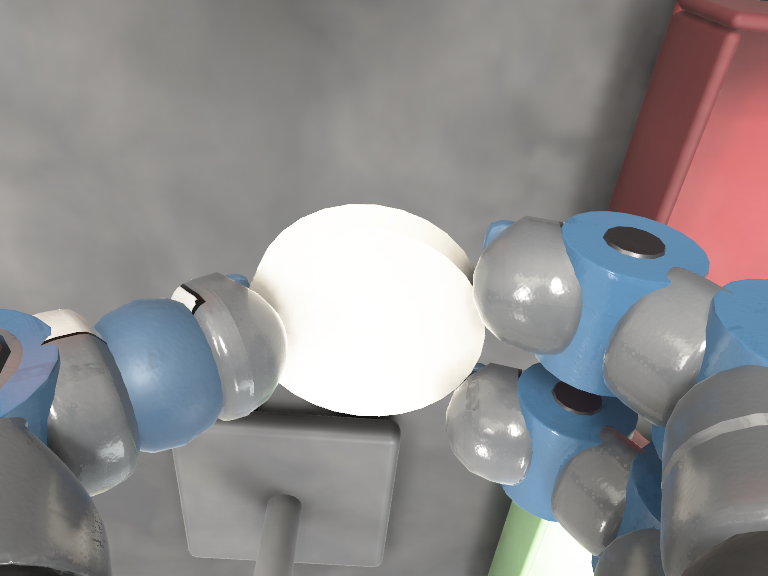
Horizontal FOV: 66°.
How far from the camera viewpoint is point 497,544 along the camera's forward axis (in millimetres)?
314

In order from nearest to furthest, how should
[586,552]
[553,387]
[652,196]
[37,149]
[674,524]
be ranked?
[674,524] < [553,387] < [652,196] < [37,149] < [586,552]

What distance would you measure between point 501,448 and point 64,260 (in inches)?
7.25

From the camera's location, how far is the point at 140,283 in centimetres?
22.4

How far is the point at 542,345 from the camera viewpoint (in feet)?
0.292

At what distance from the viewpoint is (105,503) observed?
297 mm

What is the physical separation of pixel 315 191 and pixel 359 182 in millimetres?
15

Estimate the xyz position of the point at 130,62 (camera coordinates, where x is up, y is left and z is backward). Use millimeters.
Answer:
(68, 77, -179)

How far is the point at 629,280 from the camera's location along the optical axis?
0.079 meters

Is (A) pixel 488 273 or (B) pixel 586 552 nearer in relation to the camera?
(A) pixel 488 273

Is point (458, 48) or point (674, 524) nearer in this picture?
point (674, 524)

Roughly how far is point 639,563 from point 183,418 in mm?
67

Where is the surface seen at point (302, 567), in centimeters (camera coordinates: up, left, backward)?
(-15.5, 4.5, -32.7)

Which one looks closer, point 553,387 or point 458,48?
point 553,387

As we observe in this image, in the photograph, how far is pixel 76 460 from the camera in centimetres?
7.6

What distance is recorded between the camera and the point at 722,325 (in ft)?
0.231

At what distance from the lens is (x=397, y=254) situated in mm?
98

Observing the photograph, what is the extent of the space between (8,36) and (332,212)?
14.1 centimetres

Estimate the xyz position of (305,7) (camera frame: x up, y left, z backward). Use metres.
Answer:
(0.081, 0.023, -0.170)

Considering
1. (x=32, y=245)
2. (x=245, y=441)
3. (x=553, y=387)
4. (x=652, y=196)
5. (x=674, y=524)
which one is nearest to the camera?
(x=674, y=524)

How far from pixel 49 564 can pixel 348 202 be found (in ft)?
0.521

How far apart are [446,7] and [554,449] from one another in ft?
0.425

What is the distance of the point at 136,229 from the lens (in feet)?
0.692
